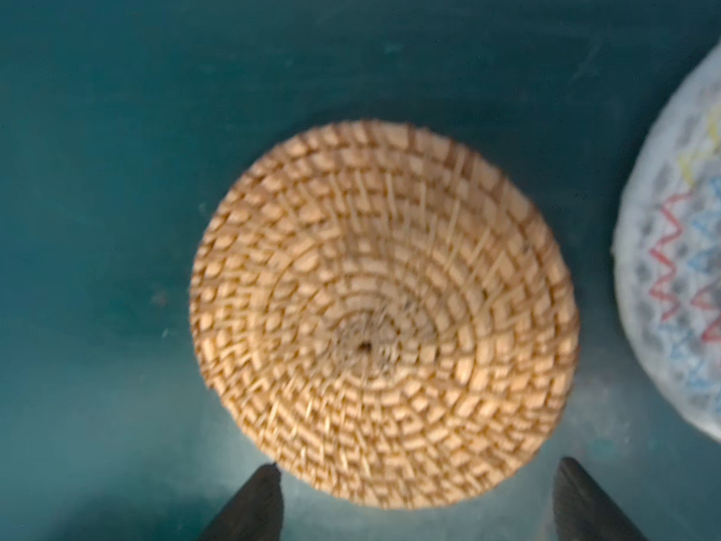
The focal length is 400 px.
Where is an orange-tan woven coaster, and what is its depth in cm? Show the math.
Pixel: (384, 315)
Endpoints: (244, 174), (529, 459)
Span in pixels = √((529 − 244)² + (459 − 174)²) = 403 px
True span ≈ 10.4 cm
Depth = focal length × true span / span in pixels = 400 × 10.4 / 403 = 10.3 cm
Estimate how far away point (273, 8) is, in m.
0.093
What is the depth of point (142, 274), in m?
0.120
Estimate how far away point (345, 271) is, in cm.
10.4
